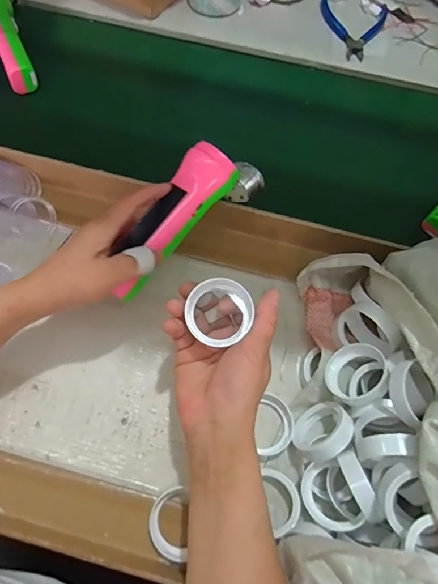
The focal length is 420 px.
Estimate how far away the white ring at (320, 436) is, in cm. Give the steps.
Endpoints: (345, 410), (302, 454)
True size ≈ 5.3 cm
Size in pixels = √((345 − 302)² + (454 − 410)²) = 62 px
Distance from the camera = focal length × true size ÷ size in pixels = 420 × 5.3 ÷ 62 = 35.9 cm
